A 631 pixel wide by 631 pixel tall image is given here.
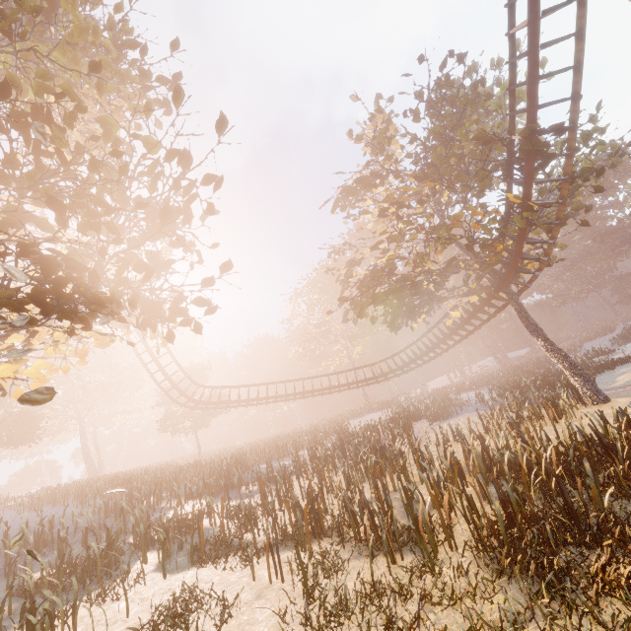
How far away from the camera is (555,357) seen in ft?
52.9

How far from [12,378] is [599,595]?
40.1 ft

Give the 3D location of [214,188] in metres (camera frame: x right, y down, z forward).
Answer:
(-2.10, -2.63, 6.55)

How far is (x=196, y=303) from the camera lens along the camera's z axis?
775 cm

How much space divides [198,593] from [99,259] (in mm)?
7506

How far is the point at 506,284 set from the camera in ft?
54.6

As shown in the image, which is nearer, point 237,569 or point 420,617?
point 420,617

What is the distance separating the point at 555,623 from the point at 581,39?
15.7 metres

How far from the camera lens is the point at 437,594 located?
5.02m

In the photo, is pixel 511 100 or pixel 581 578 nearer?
pixel 581 578

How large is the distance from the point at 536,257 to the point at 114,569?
20.0m

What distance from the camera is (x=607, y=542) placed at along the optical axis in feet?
16.3

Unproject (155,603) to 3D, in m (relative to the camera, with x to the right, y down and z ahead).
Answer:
(-3.26, 5.87, 6.42)

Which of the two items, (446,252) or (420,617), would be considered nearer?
(420,617)

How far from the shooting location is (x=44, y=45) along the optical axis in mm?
7449

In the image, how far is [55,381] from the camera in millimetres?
36656

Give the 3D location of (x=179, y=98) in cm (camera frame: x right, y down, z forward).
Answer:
(-270, -433, 629)

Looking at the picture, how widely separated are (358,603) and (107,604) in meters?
6.16

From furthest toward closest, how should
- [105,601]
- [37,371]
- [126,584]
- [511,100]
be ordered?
[511,100]
[37,371]
[126,584]
[105,601]

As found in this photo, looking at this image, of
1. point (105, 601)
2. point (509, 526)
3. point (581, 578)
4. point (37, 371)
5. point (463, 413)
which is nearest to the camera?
point (581, 578)

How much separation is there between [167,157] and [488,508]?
1070 centimetres

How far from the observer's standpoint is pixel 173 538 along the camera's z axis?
10156mm

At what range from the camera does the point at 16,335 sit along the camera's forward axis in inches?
310
